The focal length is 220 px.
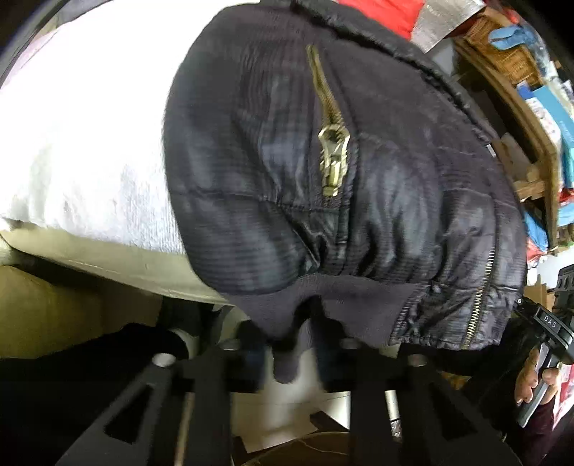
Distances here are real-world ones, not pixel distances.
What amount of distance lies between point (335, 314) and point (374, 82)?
0.140m

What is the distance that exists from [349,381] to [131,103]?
15.1cm

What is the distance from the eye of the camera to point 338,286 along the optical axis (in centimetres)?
10.6

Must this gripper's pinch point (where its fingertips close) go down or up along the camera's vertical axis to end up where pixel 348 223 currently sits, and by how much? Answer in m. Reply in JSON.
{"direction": "up", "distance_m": 0.043}

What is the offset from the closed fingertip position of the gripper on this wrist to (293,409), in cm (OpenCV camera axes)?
(3.1, 59.3, 53.7)

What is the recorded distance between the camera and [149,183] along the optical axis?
0.251 feet

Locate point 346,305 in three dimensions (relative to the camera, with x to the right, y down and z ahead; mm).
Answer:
(33, 34, 116)

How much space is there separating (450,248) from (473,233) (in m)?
0.022

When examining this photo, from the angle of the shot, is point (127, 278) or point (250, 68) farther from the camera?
point (127, 278)

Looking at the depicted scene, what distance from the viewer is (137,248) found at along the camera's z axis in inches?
3.37

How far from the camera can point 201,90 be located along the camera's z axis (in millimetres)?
67

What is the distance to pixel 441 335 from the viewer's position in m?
0.117

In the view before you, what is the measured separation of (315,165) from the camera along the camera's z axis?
77 mm

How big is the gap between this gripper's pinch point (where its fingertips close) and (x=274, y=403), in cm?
75.5

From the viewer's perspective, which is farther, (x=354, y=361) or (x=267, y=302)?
(x=267, y=302)

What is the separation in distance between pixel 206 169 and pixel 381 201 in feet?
0.225

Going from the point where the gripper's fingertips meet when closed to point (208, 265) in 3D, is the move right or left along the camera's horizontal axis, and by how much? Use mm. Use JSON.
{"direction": "left", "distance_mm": 28}

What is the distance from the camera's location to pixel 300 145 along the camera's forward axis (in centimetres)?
7.6

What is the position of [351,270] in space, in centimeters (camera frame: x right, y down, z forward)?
(2.8, 1.1, 9.2)

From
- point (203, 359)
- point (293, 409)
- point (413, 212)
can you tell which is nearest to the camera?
point (203, 359)

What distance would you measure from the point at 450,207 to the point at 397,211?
0.046 metres

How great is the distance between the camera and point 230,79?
0.071 meters

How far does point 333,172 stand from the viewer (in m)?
0.077

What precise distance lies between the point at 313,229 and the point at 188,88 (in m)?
0.077

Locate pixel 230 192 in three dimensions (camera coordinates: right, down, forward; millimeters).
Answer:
(-19, -18, 72)

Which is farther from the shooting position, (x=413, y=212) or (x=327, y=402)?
(x=327, y=402)

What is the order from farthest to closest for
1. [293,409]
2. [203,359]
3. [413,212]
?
1. [293,409]
2. [413,212]
3. [203,359]
